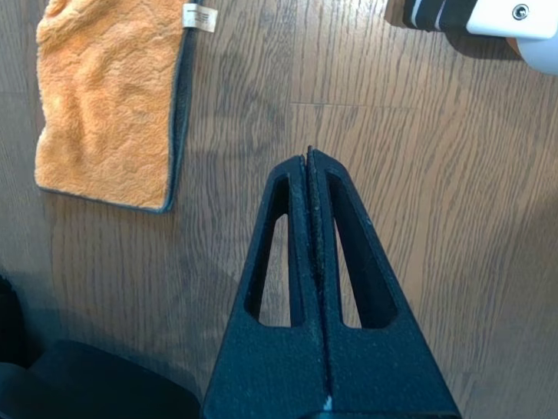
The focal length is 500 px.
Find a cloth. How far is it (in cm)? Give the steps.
Position in the image: (113, 38)
Opposite edges: (36, 65), (190, 85)
Span in the image = sqrt((190 - 36)^2 + (85 - 65)^2) = 155 px
Physical span: about 14.2 cm
Distance = focal length * physical span / span in the image = 500 * 14.2 / 155 = 45.8 cm
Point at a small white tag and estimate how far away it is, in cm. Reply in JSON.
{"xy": [198, 15], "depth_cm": 43.3}
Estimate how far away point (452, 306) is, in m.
0.547
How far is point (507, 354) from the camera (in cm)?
57.2
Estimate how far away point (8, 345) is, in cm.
53.8
